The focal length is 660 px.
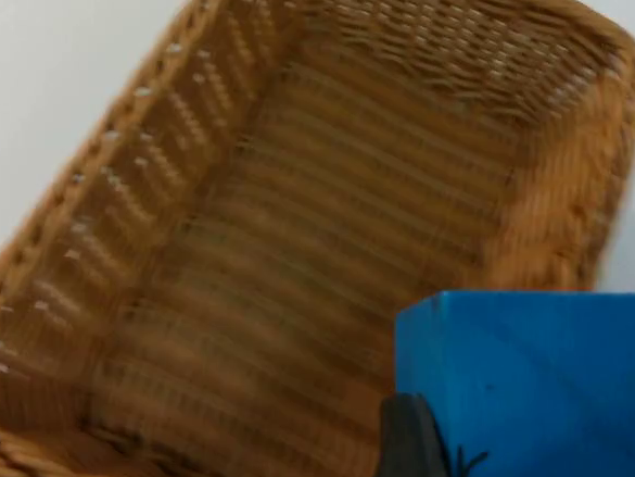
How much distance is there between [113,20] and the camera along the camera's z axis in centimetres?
35.4

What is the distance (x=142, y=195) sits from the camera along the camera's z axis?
0.28 metres

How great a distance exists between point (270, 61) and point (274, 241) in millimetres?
97

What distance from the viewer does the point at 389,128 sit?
33.7cm

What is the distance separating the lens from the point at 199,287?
287 millimetres

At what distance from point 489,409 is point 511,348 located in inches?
0.40

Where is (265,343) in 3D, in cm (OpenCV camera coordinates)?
(-2.2, 4.5, 28.1)

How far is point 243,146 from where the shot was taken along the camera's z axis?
1.051 feet

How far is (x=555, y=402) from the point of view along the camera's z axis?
101mm

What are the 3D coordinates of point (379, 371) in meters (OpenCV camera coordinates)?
(0.027, 0.057, 0.283)

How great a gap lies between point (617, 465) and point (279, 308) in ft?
0.66

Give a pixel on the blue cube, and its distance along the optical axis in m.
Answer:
(531, 396), 0.101 m

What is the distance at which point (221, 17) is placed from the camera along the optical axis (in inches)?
11.46

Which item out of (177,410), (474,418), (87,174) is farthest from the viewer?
(177,410)

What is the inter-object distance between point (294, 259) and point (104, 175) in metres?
0.09

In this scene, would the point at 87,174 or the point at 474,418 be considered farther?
the point at 87,174

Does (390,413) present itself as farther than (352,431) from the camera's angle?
No

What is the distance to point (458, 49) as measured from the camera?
34.2 cm
